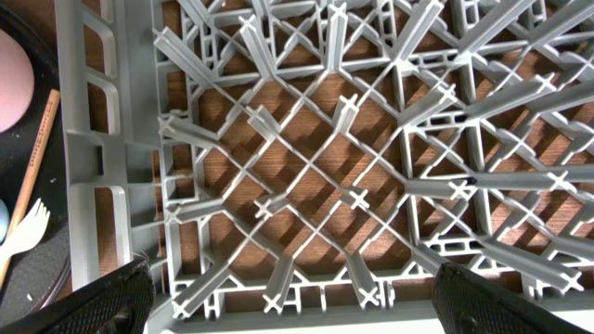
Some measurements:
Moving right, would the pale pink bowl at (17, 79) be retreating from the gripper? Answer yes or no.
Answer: no
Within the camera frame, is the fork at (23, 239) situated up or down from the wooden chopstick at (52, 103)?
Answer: down
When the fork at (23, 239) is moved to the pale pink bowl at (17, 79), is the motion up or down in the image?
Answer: up
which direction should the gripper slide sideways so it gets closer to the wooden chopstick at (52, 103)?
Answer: left
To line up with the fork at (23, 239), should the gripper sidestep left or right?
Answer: left
